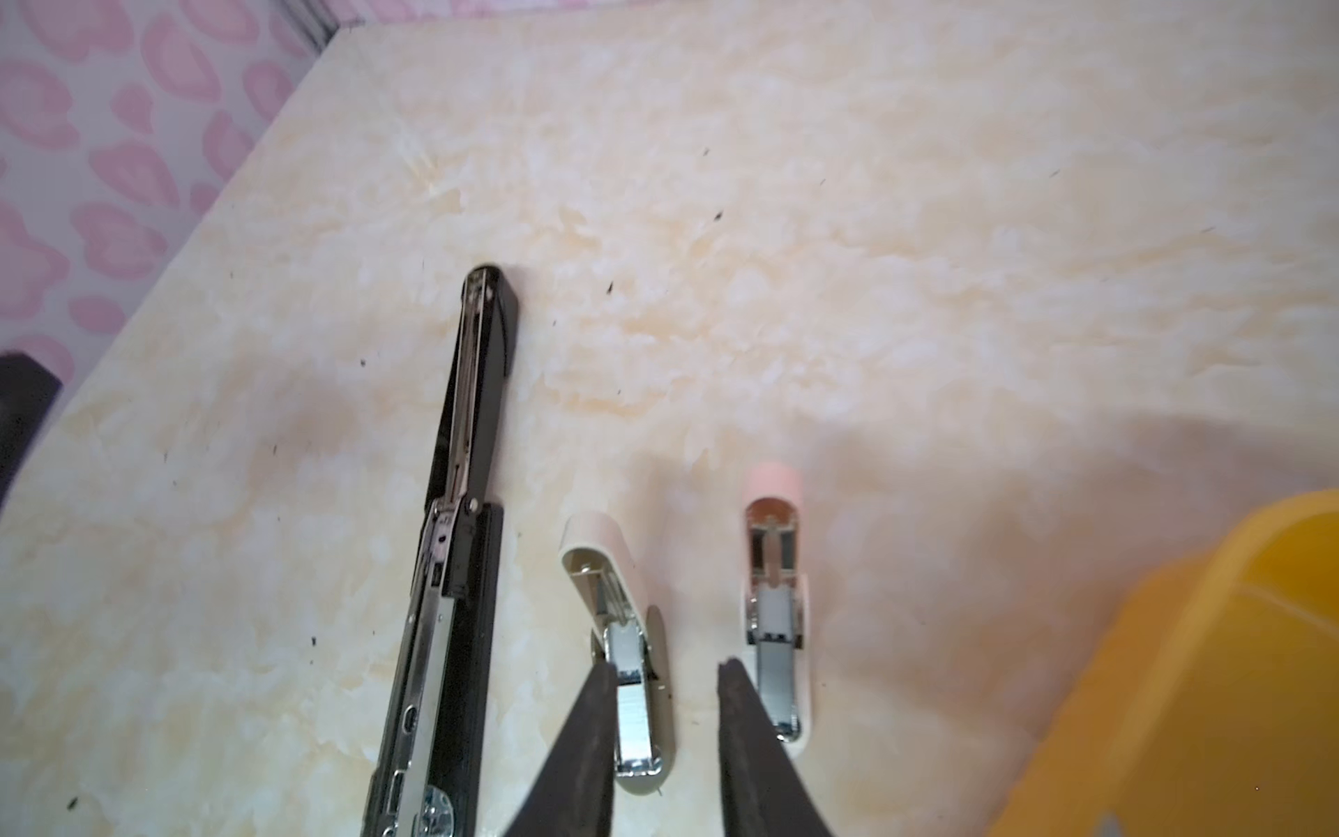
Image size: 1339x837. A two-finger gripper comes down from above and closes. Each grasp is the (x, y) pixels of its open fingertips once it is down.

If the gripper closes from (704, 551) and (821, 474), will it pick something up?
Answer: Yes

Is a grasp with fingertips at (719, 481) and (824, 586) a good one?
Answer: Yes

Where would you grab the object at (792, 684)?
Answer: [[725, 544], [821, 549]]

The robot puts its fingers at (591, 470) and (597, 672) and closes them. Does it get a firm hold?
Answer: Yes

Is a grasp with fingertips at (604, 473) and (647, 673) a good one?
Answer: Yes

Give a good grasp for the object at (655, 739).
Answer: [[552, 594], [667, 591]]

